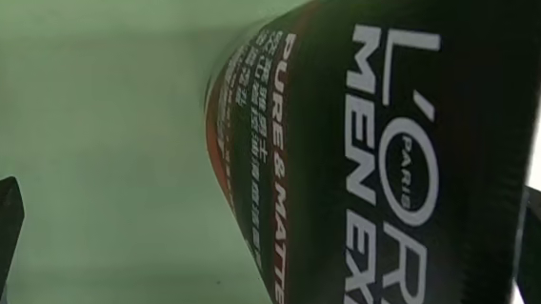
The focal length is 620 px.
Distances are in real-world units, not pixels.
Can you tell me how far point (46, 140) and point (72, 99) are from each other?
1.4 centimetres

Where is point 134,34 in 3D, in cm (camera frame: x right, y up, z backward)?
(-3.7, 3.2, -17.2)

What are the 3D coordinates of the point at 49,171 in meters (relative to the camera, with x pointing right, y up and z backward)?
(-0.065, -0.005, -0.177)

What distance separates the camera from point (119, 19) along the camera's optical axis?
17.0cm

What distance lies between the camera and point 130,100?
0.175m

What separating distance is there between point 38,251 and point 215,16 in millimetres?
87

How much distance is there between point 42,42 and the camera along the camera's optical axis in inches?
6.64

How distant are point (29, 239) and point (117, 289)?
3.1 centimetres

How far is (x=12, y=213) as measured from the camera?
11.5cm

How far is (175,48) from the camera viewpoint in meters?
0.174

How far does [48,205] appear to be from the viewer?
0.179 meters

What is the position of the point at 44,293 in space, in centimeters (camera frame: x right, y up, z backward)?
(-7.1, -4.4, -18.5)

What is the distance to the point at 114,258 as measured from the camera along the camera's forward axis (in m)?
0.185

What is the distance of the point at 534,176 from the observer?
19.7 cm

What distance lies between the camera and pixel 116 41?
0.171 meters

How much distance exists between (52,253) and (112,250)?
0.019 metres
